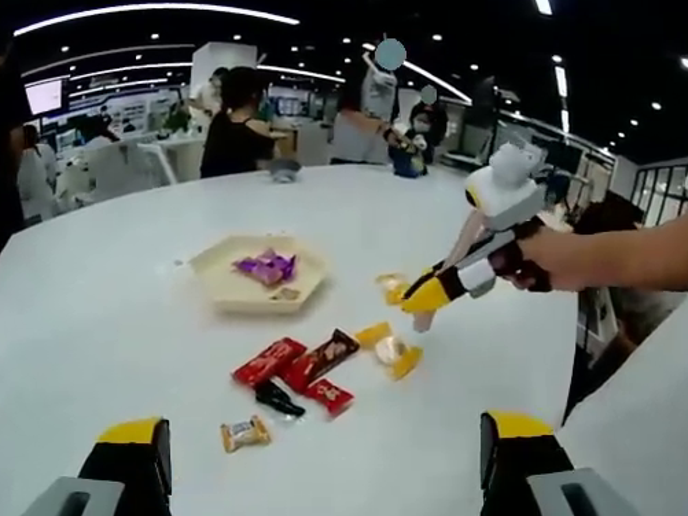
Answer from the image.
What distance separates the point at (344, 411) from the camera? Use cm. approx. 25.5 centimetres
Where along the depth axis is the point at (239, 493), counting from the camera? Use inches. approx. 6.4 inches
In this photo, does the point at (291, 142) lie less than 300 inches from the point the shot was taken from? yep
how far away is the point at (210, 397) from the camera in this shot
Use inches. approx. 9.5 inches
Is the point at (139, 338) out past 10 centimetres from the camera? yep
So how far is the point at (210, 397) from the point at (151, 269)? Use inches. approx. 11.4 inches
